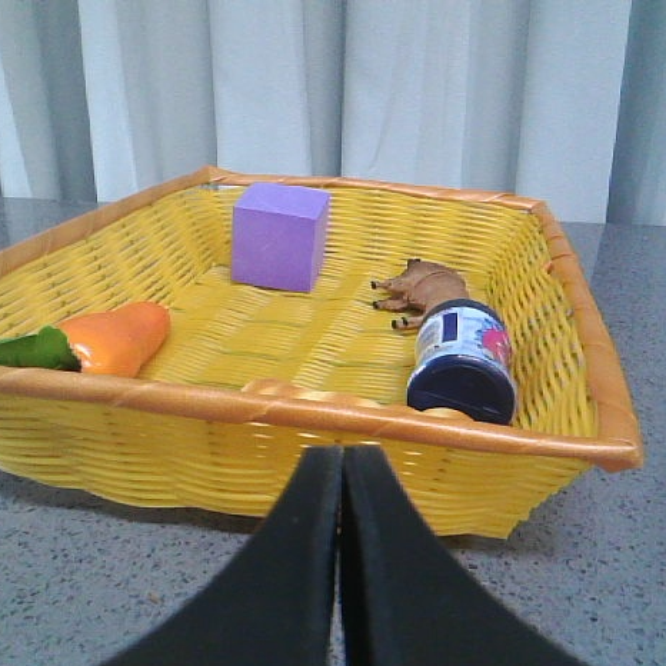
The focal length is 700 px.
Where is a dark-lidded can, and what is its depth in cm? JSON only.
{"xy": [462, 372], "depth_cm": 30.4}
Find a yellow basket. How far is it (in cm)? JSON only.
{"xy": [176, 436], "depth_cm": 23.6}
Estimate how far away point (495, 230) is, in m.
0.559
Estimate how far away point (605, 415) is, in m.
0.232
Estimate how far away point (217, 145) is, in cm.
74.1
